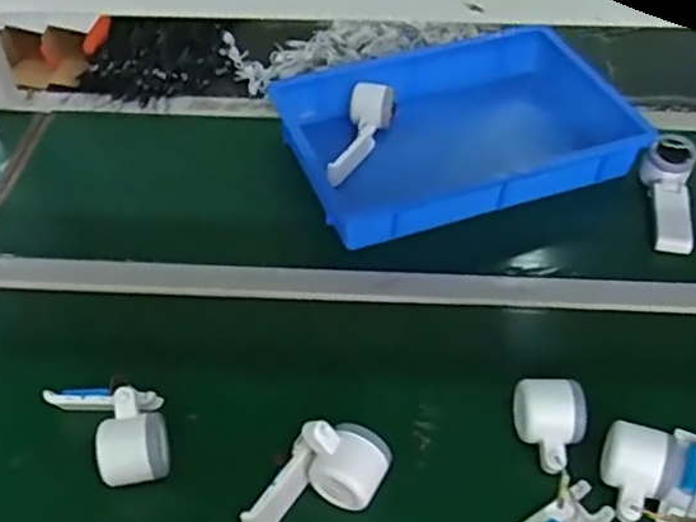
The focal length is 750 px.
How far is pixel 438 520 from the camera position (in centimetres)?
65.4

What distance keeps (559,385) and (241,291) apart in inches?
14.26

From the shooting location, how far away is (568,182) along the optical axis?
0.933 metres

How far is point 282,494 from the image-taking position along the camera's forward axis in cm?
64.2

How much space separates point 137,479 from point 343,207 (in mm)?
396

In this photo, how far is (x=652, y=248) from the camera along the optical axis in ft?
2.898

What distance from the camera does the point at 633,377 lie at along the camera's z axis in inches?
29.84

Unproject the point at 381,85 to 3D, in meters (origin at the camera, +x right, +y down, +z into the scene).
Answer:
(0.045, -0.233, 0.999)

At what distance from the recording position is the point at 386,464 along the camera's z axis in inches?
25.74

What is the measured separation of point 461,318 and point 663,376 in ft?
0.696

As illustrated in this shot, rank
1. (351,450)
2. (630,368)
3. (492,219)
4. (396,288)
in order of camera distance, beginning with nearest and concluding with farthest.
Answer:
(351,450) → (630,368) → (396,288) → (492,219)

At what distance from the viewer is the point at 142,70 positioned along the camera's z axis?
1.129 metres

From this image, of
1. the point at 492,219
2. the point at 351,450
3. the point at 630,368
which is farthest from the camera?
the point at 492,219

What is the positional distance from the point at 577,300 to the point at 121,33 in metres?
0.804

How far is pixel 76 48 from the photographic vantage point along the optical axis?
114.0 centimetres

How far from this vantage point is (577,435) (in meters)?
0.671

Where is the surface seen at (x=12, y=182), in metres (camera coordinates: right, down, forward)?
(-0.439, -0.103, 0.980)

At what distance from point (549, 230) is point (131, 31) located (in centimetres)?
71.6

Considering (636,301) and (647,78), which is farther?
(647,78)

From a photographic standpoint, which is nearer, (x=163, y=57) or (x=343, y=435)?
(x=343, y=435)

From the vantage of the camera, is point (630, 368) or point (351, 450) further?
point (630, 368)

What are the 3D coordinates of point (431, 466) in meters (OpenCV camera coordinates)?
(0.077, 0.190, 0.690)

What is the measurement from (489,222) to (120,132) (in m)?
0.527
